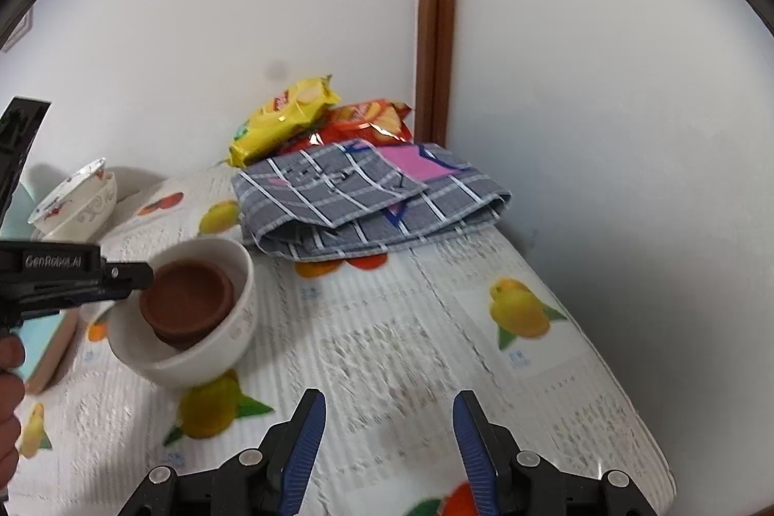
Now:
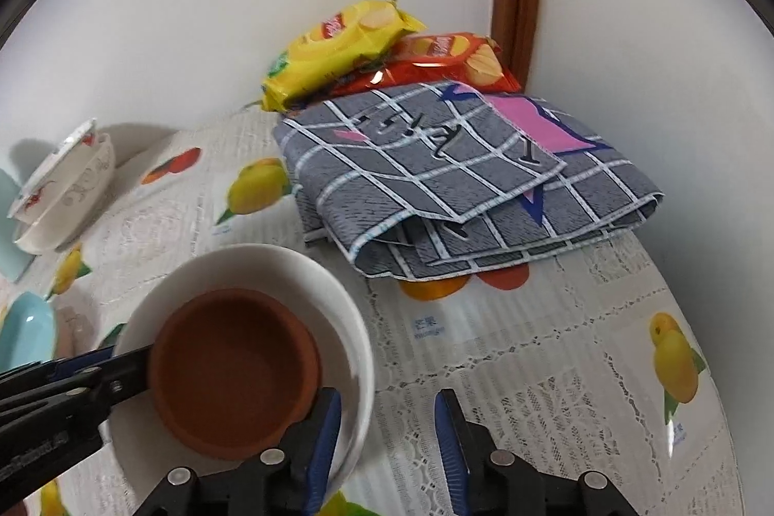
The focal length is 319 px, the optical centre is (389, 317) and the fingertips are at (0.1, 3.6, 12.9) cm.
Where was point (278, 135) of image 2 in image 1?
[234, 182]
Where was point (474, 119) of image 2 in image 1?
[366, 165]
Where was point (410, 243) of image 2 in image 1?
[302, 242]
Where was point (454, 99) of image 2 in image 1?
[353, 152]
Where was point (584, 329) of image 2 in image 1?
[426, 290]
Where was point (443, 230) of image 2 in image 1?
[323, 233]
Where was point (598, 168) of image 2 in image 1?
[455, 185]
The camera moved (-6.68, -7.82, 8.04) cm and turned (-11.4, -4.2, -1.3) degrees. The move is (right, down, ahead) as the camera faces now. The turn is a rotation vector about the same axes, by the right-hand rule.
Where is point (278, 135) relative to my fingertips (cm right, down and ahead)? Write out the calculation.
Same point in image 1: (234, 182)
Lens distortion: too large to triangulate
Depth by eye ≈ 20.3 cm
Right of the camera ≈ -8.4 cm
Down from the camera ≈ -13.8 cm
Offset = (right, down, depth) - fingertips = (-8.4, -13.8, 20.3) - (0.1, 3.6, 12.9) = (-8.5, -17.4, 7.4) cm
Would the fingertips close on that exact spot? no
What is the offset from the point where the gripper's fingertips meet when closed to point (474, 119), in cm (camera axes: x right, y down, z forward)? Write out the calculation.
Same point in image 1: (366, 165)
Lens distortion: too large to triangulate
Depth by eye ≈ 20.8 cm
Right of the camera ≈ 6.7 cm
Down from the camera ≈ -15.5 cm
Offset = (right, down, depth) - fingertips = (6.7, -15.5, 20.8) - (0.1, 3.6, 12.9) = (6.6, -19.1, 7.9) cm
Would the fingertips close on that exact spot? no
